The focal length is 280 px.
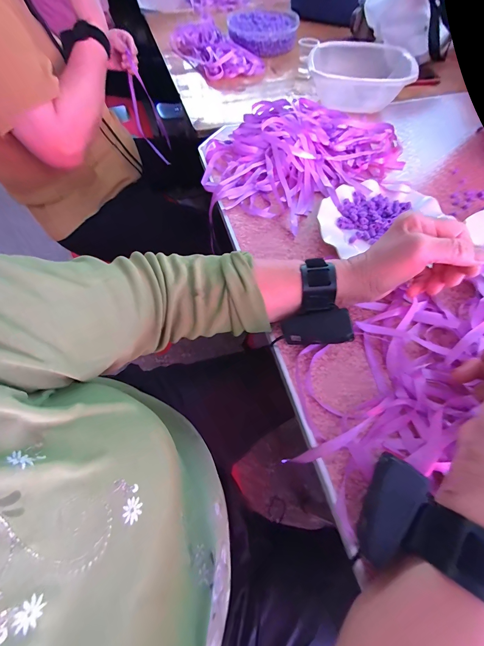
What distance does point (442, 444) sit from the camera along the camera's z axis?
0.25 metres

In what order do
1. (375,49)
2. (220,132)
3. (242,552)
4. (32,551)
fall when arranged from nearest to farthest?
(32,551) → (242,552) → (220,132) → (375,49)

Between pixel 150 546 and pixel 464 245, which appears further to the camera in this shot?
pixel 464 245

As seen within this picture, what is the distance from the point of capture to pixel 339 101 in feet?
1.95

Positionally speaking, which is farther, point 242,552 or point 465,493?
point 242,552

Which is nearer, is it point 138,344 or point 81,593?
point 81,593

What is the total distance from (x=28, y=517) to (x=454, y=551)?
243mm

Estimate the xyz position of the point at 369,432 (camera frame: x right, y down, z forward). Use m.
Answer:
(0.123, 0.105, 0.265)

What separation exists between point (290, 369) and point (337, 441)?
0.08 metres

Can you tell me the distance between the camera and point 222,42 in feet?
2.57

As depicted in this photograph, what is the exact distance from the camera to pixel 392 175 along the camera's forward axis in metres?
0.48

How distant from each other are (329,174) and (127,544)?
52.8 cm

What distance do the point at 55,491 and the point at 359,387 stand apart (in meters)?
0.27

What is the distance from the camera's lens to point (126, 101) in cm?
138.9

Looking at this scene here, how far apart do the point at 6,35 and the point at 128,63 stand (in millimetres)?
367

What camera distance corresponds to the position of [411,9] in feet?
2.15

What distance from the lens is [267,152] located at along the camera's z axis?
46.7cm

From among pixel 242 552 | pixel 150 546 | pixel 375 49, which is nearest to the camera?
pixel 150 546

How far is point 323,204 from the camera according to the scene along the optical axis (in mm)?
406

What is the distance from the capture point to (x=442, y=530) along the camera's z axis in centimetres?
17.7

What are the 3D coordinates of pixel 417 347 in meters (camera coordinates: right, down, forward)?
(0.200, 0.028, 0.314)

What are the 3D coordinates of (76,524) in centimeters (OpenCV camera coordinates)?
(-9.2, 11.2, 15.3)

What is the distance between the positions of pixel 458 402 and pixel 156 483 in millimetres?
279
